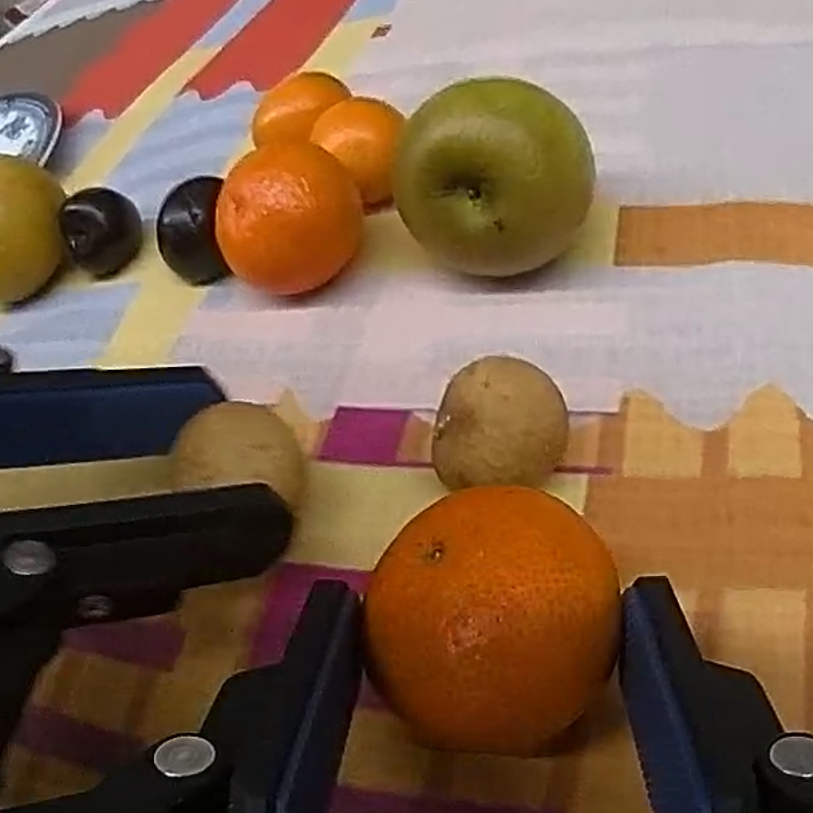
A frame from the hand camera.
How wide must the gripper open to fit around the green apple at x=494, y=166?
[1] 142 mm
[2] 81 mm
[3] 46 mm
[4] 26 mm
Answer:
3
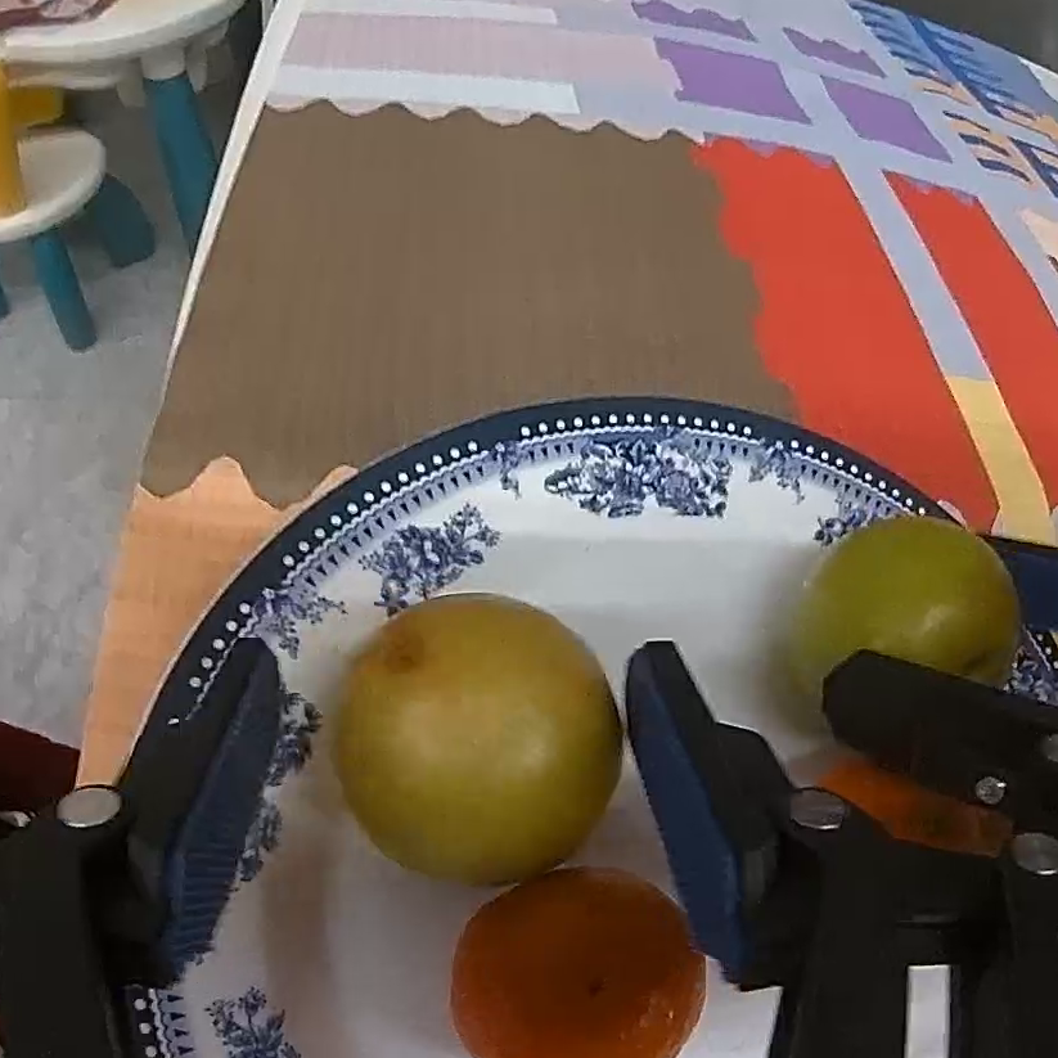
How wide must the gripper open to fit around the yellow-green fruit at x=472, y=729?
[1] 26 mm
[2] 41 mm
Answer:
2
